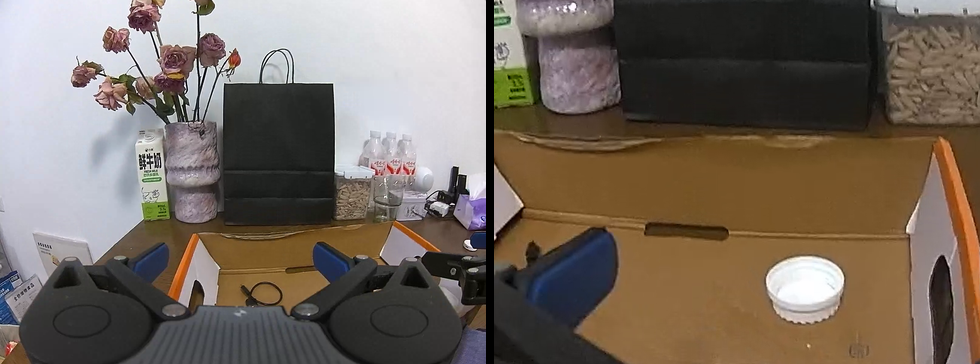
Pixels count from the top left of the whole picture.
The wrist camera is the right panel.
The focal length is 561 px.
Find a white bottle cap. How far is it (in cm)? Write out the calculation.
Position in the image: (804, 288)
Edge pixels: (766, 290), (845, 290)
Size in the image = 845 - 766 = 79 px
Physical size ≈ 4.1 cm
Depth = focal length × physical size / size in the image = 561 × 4.1 / 79 = 29.1 cm
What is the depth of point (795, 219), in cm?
35.3
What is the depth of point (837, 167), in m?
0.336
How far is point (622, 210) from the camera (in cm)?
37.0
